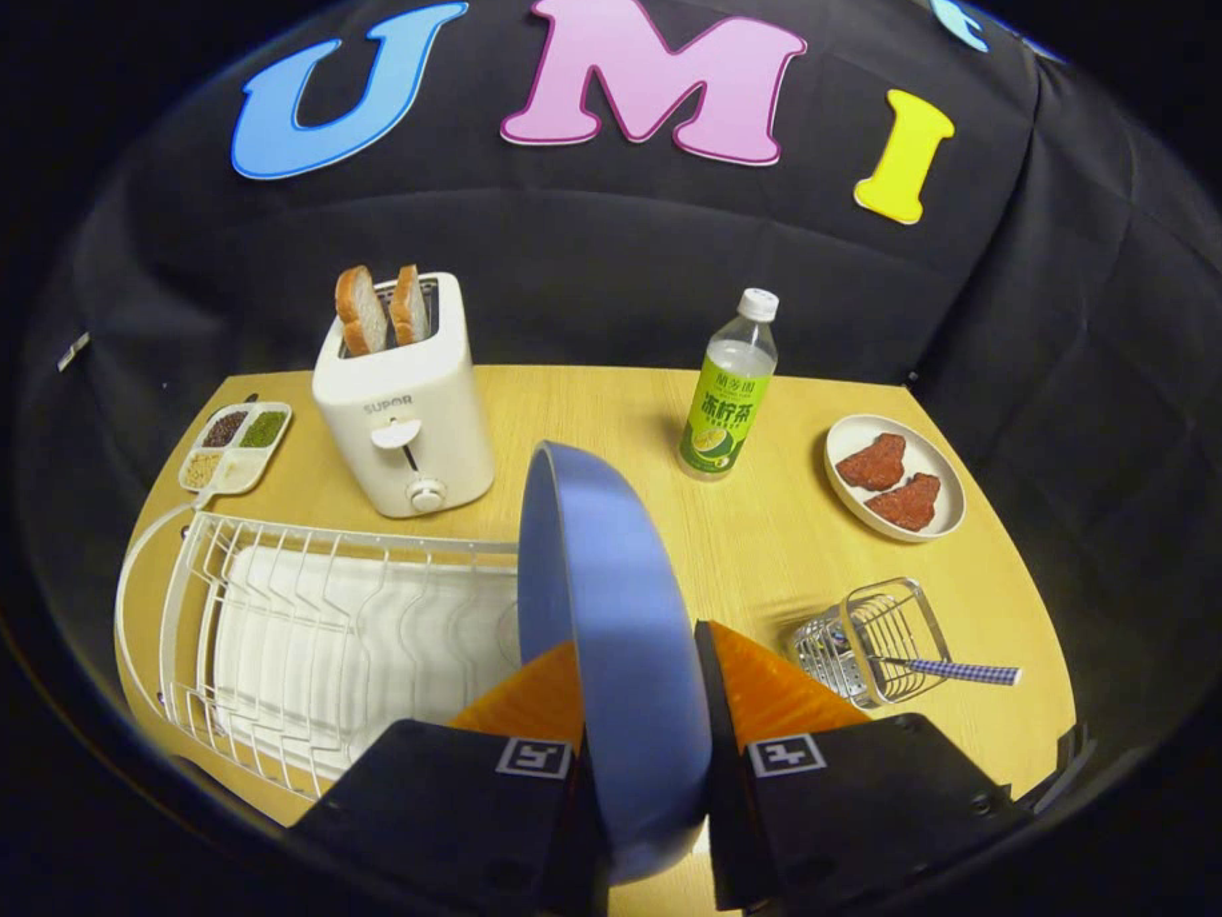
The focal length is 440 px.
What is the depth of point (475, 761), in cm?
5.5
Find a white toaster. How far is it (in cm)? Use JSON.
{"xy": [398, 394], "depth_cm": 25.2}
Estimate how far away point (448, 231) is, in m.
0.428
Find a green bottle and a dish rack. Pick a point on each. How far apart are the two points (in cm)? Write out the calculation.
Green bottle: pixel (741, 358), depth ≈ 34.1 cm
Dish rack: pixel (338, 632), depth ≈ 24.3 cm
Difference in the image plane ≈ 40.1 cm
Depth difference = 34.1 - 24.3 = 9.8 cm
Straight-line distance = √(difference in the image plane² + depth difference²) = √(40.1² + 9.8²) = 41.3 cm
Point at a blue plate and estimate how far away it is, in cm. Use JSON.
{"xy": [641, 714], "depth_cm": 7.4}
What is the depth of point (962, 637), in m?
0.332
